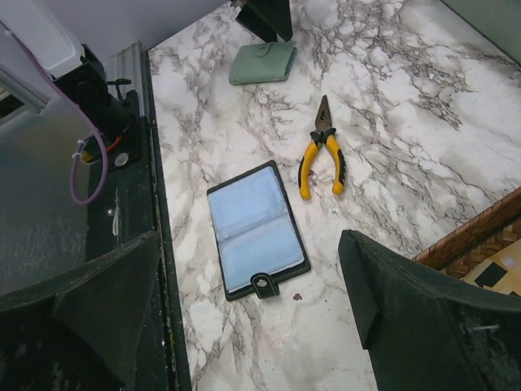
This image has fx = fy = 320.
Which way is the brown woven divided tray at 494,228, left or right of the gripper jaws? right
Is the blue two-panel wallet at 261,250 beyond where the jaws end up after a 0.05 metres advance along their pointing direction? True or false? True.
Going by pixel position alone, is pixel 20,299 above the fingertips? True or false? False.
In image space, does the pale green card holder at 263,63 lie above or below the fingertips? Above.
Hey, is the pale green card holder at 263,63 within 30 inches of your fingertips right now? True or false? True.
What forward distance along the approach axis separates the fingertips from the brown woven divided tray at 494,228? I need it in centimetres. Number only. 7.8
